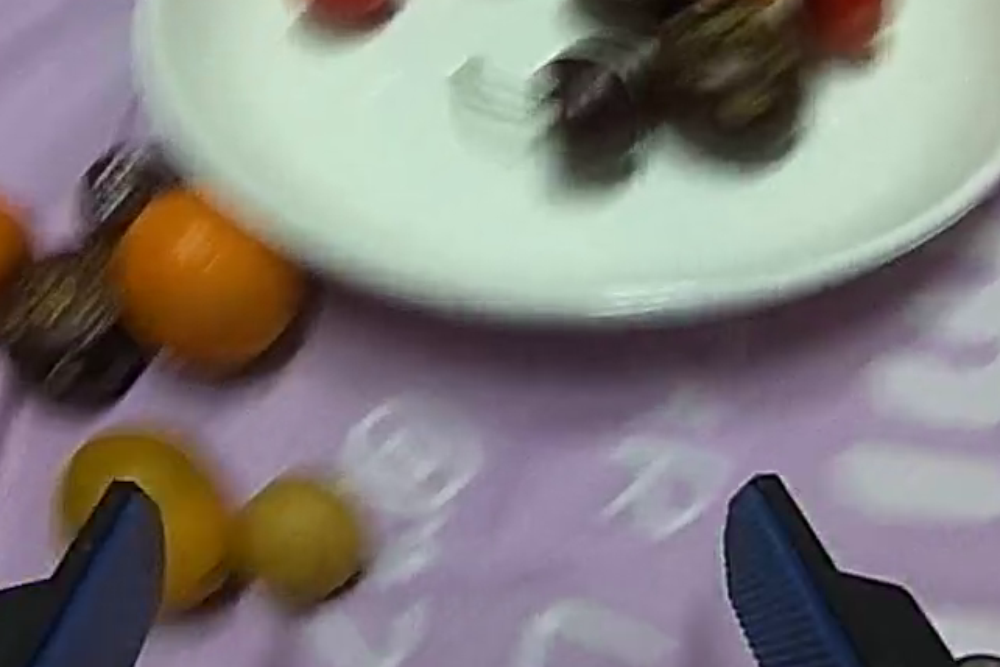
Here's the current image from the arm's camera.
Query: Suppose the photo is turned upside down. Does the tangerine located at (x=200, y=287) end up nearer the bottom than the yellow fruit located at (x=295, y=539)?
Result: yes
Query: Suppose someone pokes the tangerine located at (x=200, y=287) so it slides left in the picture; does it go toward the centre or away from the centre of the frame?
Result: away from the centre
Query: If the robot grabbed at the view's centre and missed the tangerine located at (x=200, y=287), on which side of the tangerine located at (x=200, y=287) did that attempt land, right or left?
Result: right
